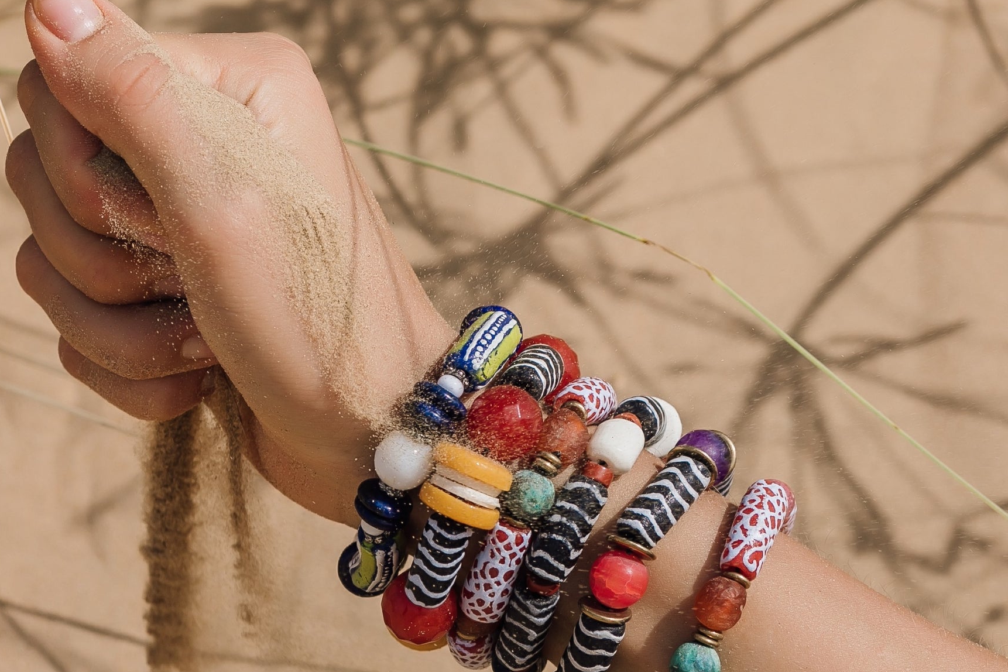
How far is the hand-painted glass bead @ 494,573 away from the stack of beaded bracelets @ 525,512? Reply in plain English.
Roughly 1.3 centimetres.

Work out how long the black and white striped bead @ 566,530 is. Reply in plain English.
I'd say 2.2 centimetres.

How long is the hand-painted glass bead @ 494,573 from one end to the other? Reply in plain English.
Approximately 1.9 centimetres.

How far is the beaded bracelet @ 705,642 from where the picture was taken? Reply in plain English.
33.1 centimetres from the camera.

